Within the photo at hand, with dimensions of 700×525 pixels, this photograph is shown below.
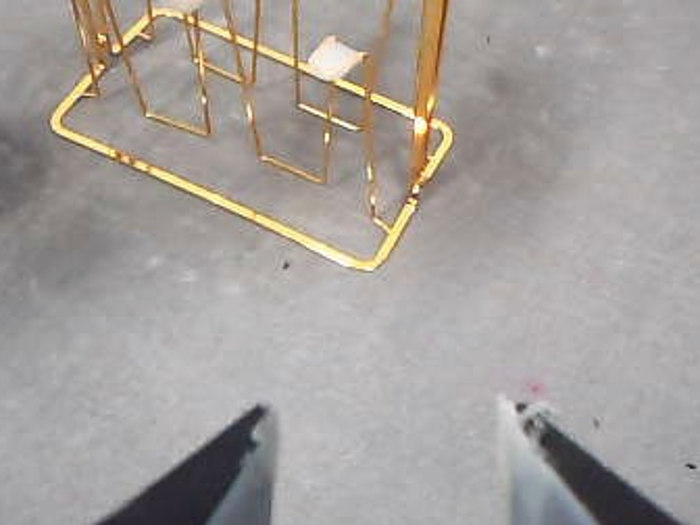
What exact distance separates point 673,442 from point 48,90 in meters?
0.431

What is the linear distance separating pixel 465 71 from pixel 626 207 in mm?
145

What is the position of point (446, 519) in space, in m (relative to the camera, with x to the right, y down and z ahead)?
(0.048, 0.128, 0.466)

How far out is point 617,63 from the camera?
2.113 feet

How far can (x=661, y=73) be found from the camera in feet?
2.103

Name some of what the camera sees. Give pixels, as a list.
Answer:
- gold wire rack [332, 61]

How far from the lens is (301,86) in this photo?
61.9 centimetres

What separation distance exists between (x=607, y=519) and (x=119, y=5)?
2.038ft

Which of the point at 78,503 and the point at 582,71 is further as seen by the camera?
the point at 582,71

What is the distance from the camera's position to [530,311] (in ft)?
1.750

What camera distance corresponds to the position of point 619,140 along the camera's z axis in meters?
0.606

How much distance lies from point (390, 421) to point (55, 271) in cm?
20.4

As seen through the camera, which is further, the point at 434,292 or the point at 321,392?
the point at 434,292

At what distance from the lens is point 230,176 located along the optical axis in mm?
576

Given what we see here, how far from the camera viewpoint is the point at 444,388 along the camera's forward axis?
0.505m

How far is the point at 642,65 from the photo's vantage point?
64.4cm

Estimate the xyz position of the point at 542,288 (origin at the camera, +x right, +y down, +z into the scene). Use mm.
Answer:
(112, 15, 542)

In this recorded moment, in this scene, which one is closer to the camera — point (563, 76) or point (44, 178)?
point (44, 178)
